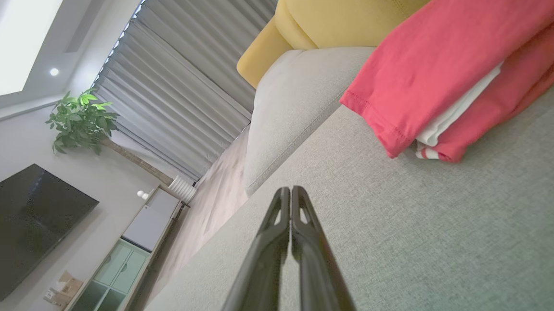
estimated 3D distance, the garment located at 451,65 to the plant located at 79,122:
3.67 meters
farther from viewpoint the plant located at 79,122 vs the garment located at 451,65:
The plant
depth at the television located at 24,228:
1.93 meters
